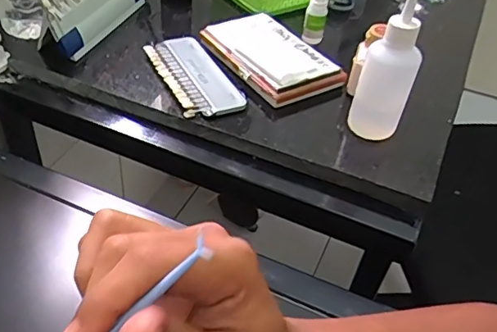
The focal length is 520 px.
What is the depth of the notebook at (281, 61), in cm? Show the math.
Endpoints: (200, 31), (346, 80)
Actual size ≈ 17.2 cm
Size in the image = √((346 - 200)² + (80 - 31)²) = 154 px
Distance = focal length × actual size / size in the image = 520 × 17.2 / 154 = 58.1 cm
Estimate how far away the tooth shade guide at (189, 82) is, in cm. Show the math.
Endpoints: (143, 47), (244, 109)
Actual size ≈ 12.9 cm
Size in the image = √((244 - 143)² + (109 - 47)²) = 119 px
Distance = focal length × actual size / size in the image = 520 × 12.9 / 119 = 56.4 cm
